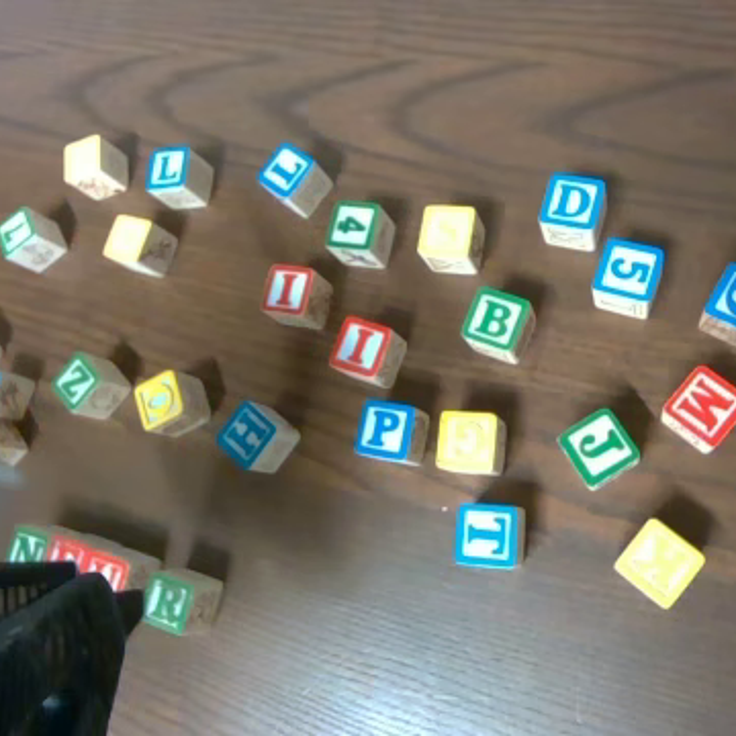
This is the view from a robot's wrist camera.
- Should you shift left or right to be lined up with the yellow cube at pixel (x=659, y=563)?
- right
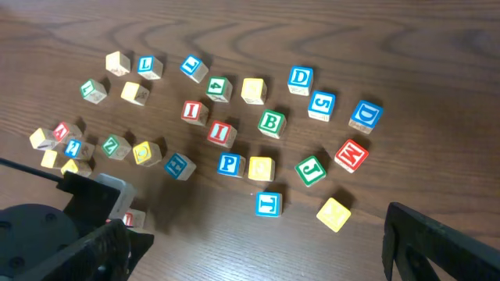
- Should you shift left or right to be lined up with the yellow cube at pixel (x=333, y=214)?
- right
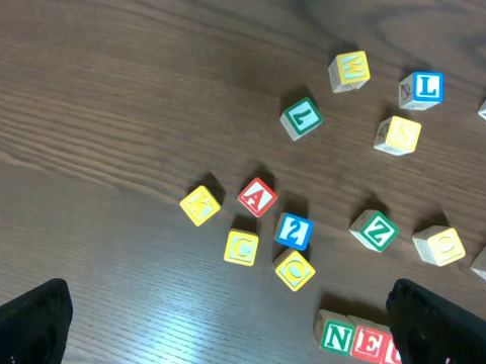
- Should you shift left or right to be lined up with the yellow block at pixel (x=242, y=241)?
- right
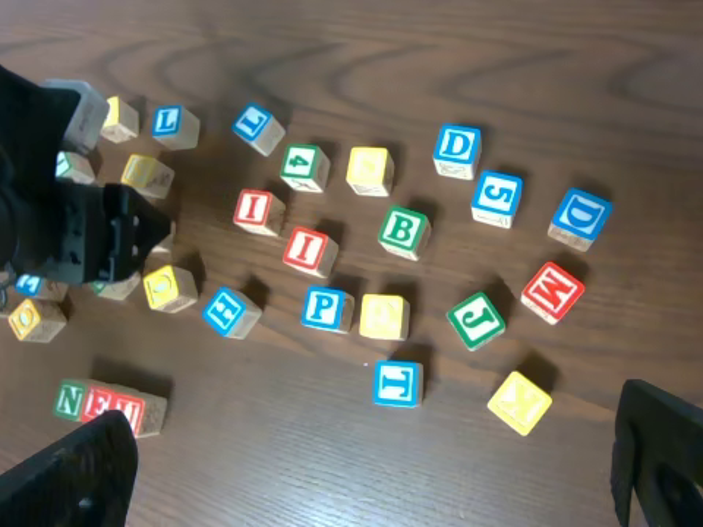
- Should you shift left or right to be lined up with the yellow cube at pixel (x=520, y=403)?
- right
